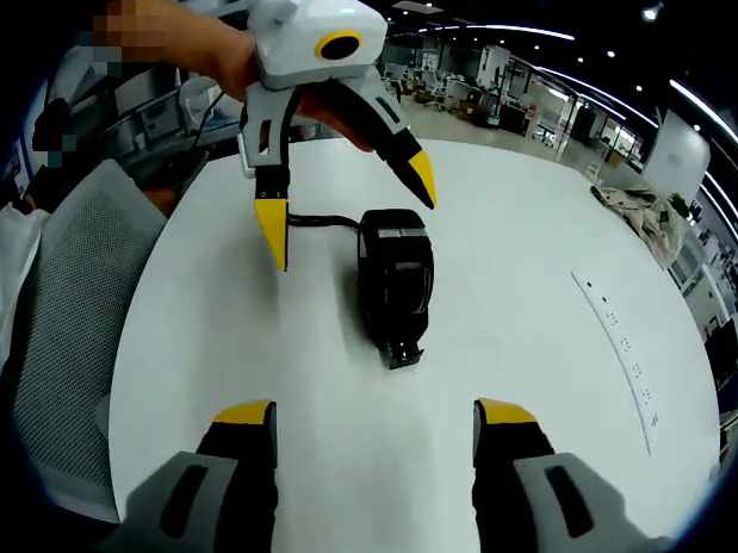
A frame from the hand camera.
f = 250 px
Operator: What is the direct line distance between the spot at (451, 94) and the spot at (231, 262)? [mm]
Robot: Best guess: 5456 mm.
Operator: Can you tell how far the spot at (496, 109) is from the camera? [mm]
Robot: The spot at (496, 109) sits about 3538 mm away.
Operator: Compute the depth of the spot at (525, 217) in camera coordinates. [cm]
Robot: The spot at (525, 217) sits about 34.5 cm away.
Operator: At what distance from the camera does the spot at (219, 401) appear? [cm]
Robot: 15.4 cm.
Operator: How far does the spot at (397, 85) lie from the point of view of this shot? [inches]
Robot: The camera is 140.6 in from the spot at (397, 85).
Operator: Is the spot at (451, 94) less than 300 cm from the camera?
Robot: No.
